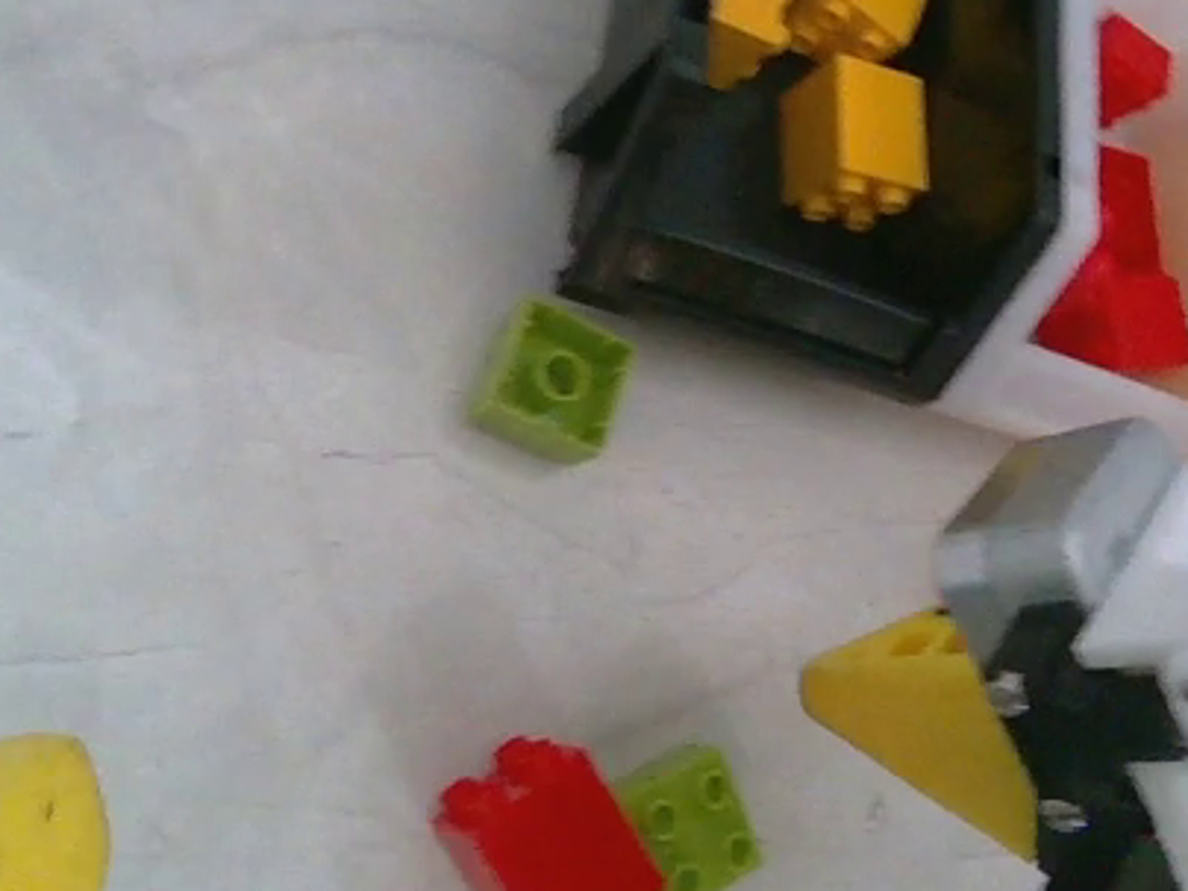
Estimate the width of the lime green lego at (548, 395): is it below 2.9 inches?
yes
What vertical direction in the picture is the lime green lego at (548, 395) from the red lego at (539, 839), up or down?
up
